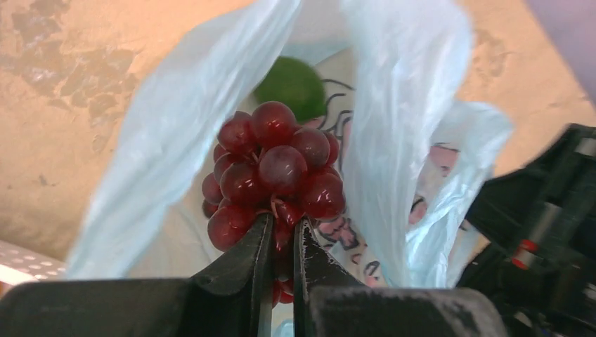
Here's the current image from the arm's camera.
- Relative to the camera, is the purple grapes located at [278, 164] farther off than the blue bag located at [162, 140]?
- No
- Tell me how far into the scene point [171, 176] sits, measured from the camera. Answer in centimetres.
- The depth is 18.3 centimetres.
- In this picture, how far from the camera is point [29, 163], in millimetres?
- Roughly 296 millimetres.
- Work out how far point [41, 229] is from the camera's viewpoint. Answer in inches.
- I'd estimate 11.6 inches.
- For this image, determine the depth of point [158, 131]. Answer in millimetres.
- The camera is 180 millimetres from point [158, 131].
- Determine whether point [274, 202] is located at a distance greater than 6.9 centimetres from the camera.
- Yes
